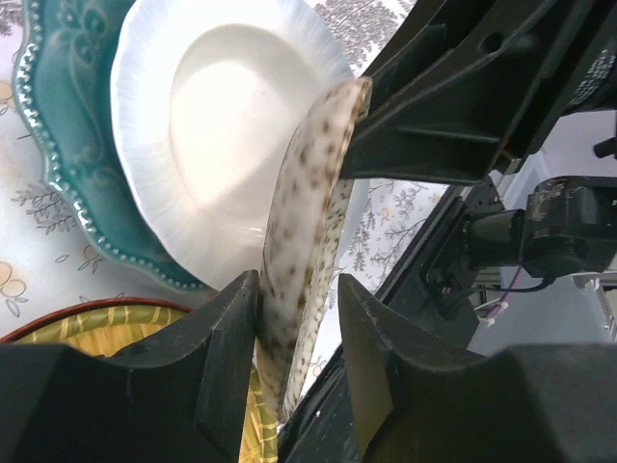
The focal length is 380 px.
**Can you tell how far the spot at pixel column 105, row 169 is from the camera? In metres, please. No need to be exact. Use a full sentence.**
The spot at pixel column 105, row 169 has a depth from the camera of 0.18 m.

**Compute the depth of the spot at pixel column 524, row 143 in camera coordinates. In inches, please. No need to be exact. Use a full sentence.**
Measured from the camera, the spot at pixel column 524, row 143 is 7 in away.

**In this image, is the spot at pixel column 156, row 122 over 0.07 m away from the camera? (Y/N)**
Y

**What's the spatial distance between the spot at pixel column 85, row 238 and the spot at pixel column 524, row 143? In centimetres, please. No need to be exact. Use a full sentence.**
From the spot at pixel column 85, row 238 to the spot at pixel column 524, row 143 it is 23 cm.

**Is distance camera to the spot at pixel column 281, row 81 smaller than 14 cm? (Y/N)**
N

